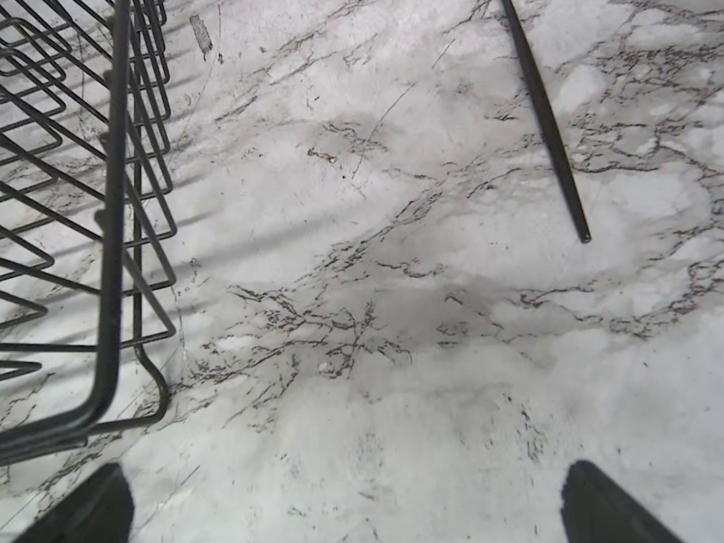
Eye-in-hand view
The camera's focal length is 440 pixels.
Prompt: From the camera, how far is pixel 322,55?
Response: 10.9 inches.

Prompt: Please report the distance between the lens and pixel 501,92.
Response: Looks like 9.6 inches.

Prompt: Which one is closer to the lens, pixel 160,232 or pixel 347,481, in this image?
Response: Pixel 347,481, I think.

